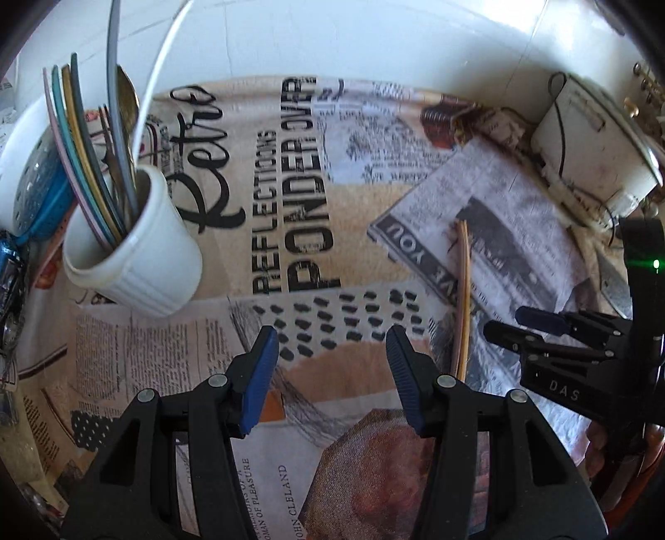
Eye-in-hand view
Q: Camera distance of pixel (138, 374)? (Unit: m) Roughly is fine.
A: 0.15
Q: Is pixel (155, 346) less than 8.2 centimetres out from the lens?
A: no
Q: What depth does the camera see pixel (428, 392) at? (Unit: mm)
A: 74
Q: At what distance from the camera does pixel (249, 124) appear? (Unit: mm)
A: 283
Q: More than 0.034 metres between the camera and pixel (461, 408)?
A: yes
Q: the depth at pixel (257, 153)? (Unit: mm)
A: 259
